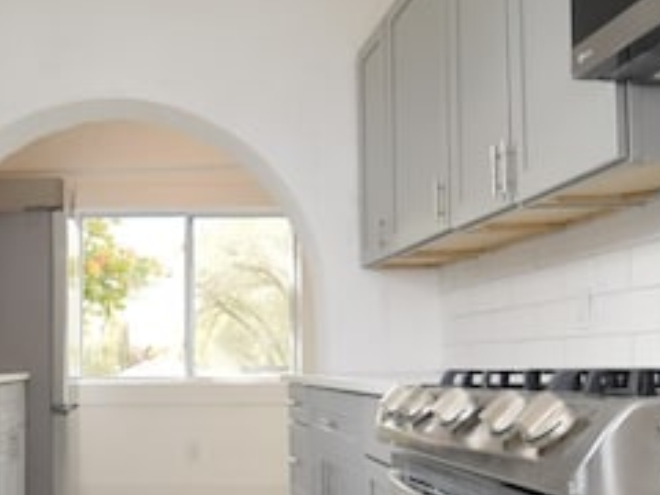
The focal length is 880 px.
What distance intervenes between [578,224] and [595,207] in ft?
0.76

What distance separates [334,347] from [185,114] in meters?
1.19

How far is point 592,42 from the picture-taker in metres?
1.83

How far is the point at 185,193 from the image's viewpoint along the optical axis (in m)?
5.97

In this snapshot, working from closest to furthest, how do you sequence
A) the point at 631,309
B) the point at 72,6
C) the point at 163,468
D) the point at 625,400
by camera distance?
the point at 625,400 → the point at 631,309 → the point at 72,6 → the point at 163,468

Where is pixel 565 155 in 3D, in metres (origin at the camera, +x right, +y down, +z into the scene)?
(0.49, -0.19, 2.14)

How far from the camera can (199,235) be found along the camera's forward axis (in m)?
6.10

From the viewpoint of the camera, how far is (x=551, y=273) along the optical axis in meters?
2.95

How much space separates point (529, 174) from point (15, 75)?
2.35 metres

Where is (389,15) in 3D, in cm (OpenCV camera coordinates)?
(18, -84, 346)

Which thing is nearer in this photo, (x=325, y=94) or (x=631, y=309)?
(x=631, y=309)

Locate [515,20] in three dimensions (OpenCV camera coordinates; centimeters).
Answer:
(42, -54, 238)

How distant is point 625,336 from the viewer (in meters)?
2.50

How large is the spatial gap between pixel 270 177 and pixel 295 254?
2.27 meters

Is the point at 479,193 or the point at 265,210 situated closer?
the point at 479,193

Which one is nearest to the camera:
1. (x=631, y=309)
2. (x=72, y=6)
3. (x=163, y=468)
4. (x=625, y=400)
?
(x=625, y=400)

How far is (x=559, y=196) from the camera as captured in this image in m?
2.30

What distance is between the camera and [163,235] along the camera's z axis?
6055 mm

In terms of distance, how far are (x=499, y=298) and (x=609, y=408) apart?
231cm

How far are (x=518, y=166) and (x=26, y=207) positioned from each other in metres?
3.04

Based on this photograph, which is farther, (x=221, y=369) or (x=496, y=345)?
(x=221, y=369)

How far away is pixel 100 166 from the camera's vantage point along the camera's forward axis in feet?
19.0

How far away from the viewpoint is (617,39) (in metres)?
1.74
